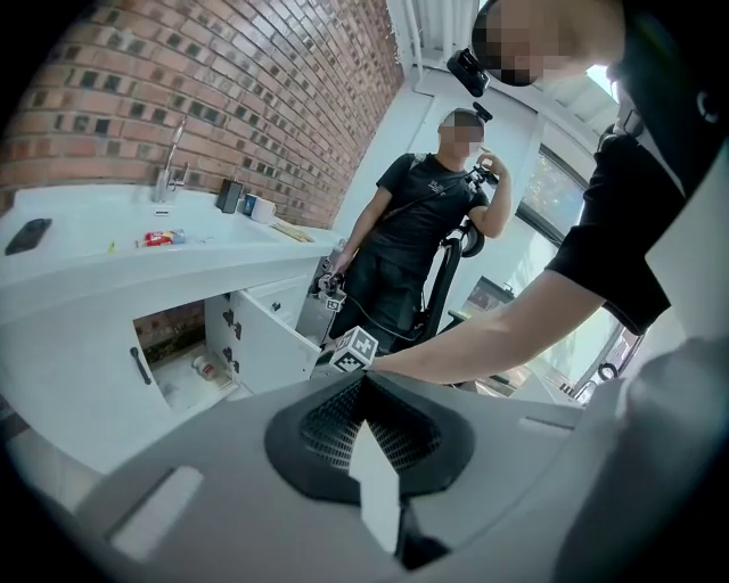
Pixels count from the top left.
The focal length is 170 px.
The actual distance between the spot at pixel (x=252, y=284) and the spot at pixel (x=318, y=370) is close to 30.2 cm.
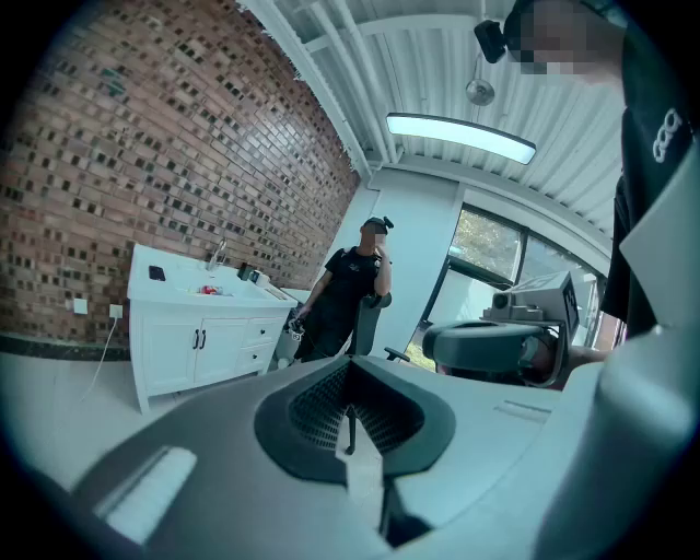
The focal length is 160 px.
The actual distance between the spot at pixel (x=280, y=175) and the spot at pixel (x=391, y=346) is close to 196.4 cm.
